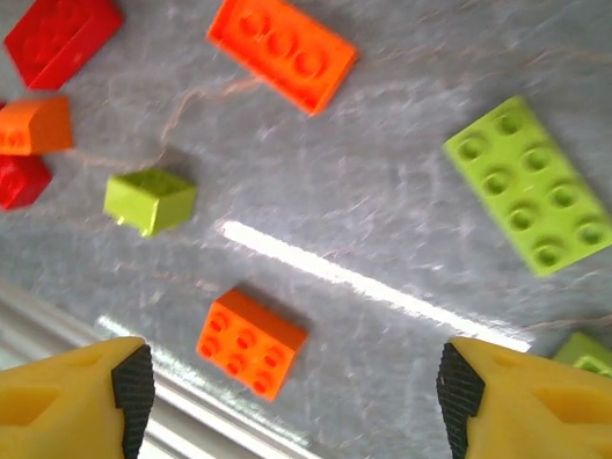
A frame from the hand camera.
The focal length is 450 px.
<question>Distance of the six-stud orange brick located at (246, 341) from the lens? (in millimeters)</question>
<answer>Roughly 219 mm from the viewpoint.</answer>
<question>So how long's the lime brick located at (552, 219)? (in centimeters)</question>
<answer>Approximately 6.2 cm.</answer>
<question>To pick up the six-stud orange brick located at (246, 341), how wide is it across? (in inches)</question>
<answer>1.8 in or so.</answer>
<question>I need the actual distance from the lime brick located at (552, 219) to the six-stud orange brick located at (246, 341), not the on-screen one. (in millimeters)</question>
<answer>Approximately 144 mm.</answer>
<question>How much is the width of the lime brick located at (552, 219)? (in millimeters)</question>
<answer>Looks like 32 mm.</answer>
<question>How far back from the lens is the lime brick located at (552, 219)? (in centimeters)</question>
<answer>Roughly 16.5 cm from the viewpoint.</answer>
